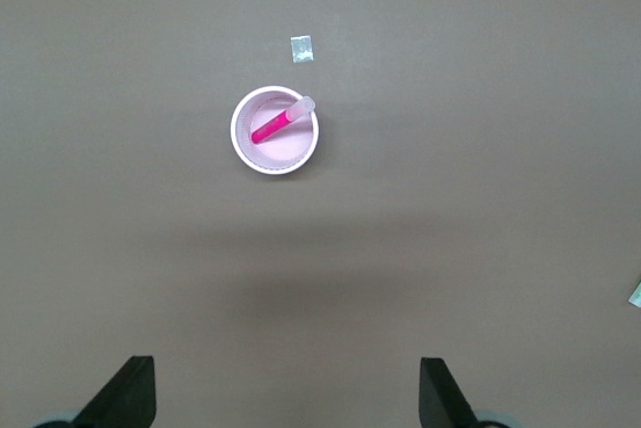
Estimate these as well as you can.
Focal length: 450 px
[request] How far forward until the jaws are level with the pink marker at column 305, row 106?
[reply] Approximately 0.301 metres.
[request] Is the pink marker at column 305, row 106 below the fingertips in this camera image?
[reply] No.
